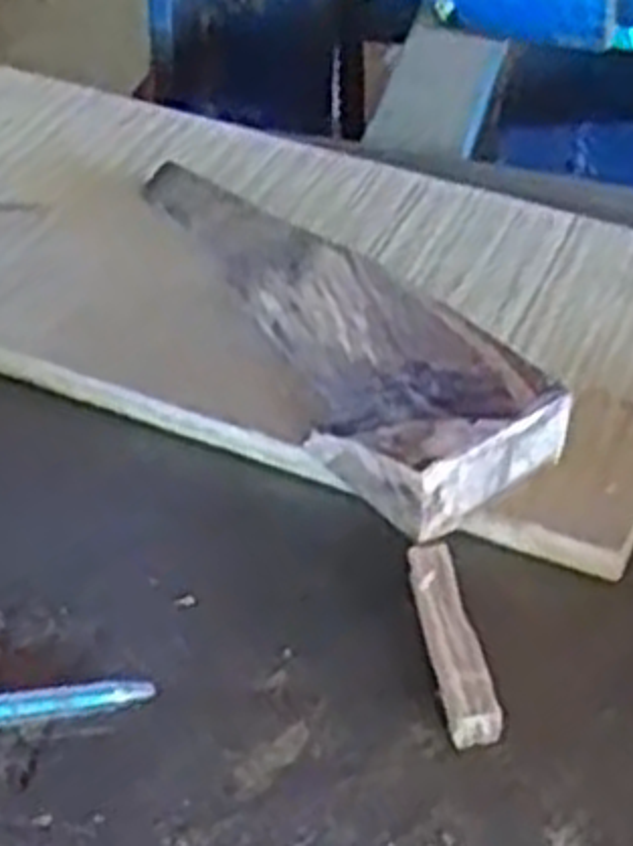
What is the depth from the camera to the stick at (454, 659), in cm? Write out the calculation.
Edge pixels: (426, 544), (483, 745)
Physical size parallel to the image plane ~ 6.0 cm
Size in the image = sqrt((483 - 426)**2 + (745 - 544)**2) = 209 px
Focal length ~ 1430 px
Distance = focal length * physical size / size in the image = 1430 * 6.0 / 209 = 41.1 cm
